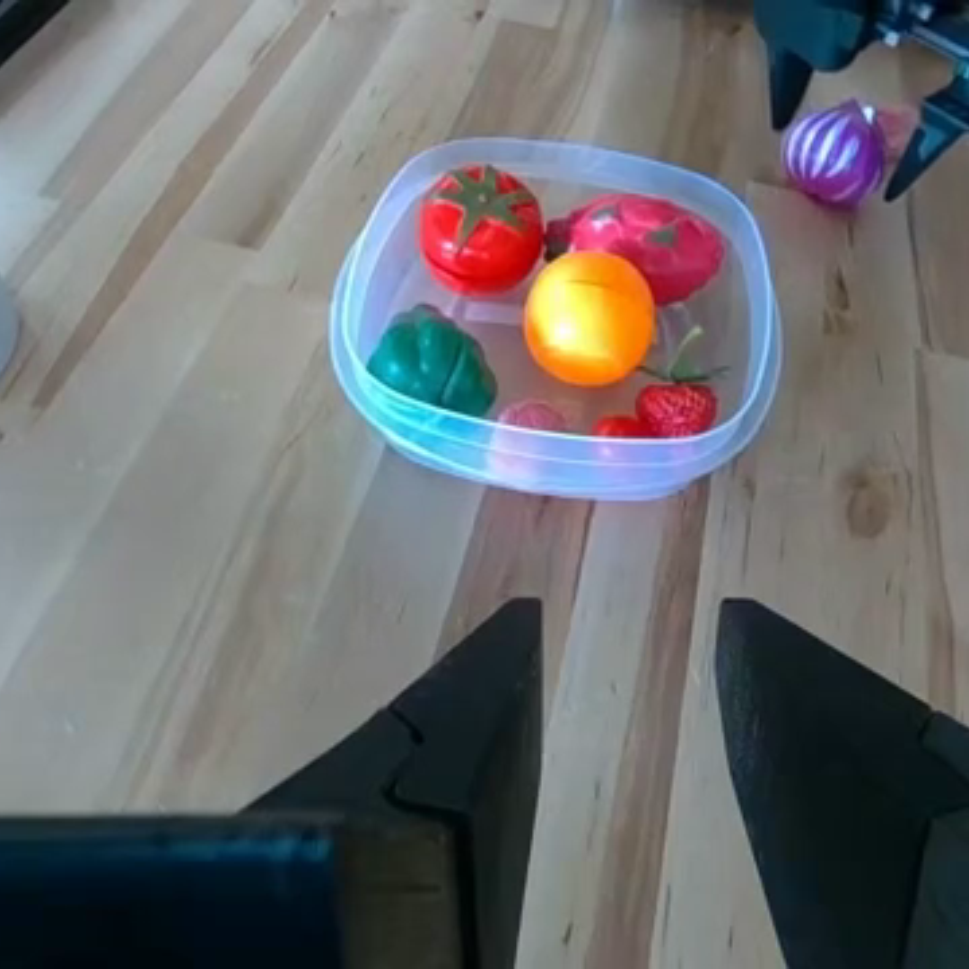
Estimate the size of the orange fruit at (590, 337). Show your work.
True size ~ 5.2 cm
Opposite edges: (590, 251), (590, 386)
Size in pixels = 386 - 251 = 135 px
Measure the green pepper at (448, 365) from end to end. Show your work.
True size ~ 4.5 cm
Opposite edges: (385, 334), (496, 389)
Size in pixels = sqrt((496 - 385)**2 + (389 - 334)**2) = 124 px
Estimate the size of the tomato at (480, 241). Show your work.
True size ~ 5.3 cm
Opposite edges: (480, 165), (480, 294)
Size in pixels = 294 - 165 = 129 px
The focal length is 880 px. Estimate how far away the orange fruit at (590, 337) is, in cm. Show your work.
Depth = focal length * true size / size in pixels = 880 * 5.2 / 135 = 33.9 cm
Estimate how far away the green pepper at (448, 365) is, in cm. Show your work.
Depth = focal length * true size / size in pixels = 880 * 4.5 / 124 = 31.9 cm
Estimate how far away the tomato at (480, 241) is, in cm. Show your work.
Depth = focal length * true size / size in pixels = 880 * 5.3 / 129 = 36.2 cm
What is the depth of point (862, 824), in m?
0.067
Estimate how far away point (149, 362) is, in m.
0.350
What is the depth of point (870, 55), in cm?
55.1
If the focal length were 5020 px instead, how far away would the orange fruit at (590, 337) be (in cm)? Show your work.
Depth = focal length * true size / size in pixels = 5020 * 5.2 / 135 = 193.4 cm
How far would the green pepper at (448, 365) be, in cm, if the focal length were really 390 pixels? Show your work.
Depth = focal length * true size / size in pixels = 390 * 4.5 / 124 = 14.2 cm
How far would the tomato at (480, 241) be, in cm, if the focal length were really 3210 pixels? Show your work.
Depth = focal length * true size / size in pixels = 3210 * 5.3 / 129 = 131.9 cm
